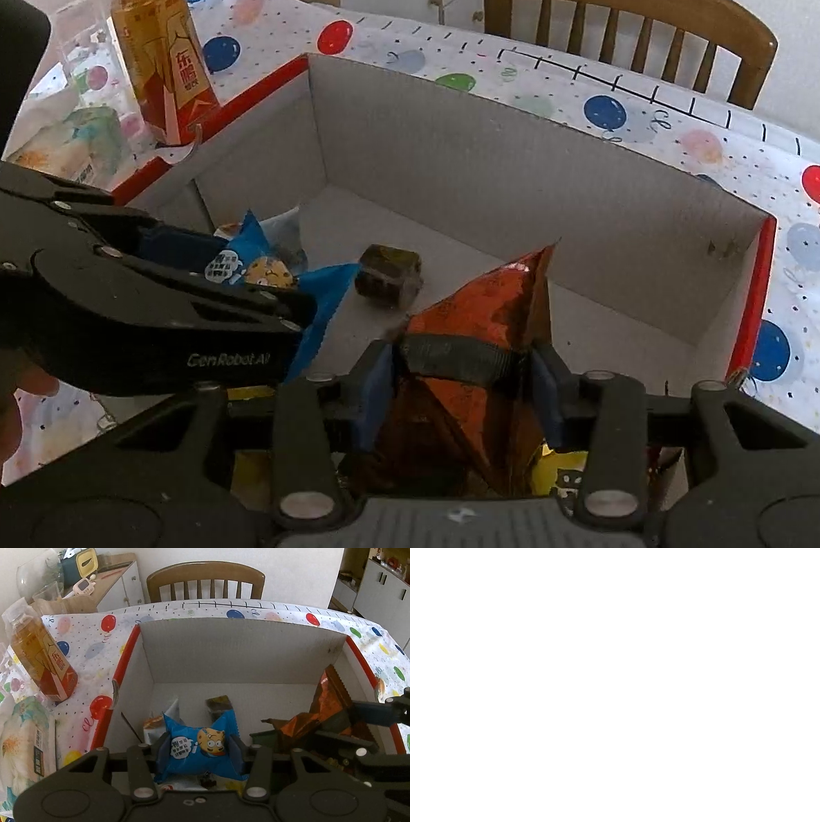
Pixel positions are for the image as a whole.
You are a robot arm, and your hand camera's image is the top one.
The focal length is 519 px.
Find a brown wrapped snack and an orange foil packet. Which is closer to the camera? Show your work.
Brown wrapped snack: pixel (390, 276), depth ≈ 27.3 cm
Orange foil packet: pixel (479, 313), depth ≈ 13.1 cm
Compare the depths: 13.1 < 27.3
Closer to the camera: orange foil packet
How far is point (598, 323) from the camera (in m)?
0.281
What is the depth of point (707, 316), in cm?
24.9
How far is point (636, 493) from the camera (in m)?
0.058
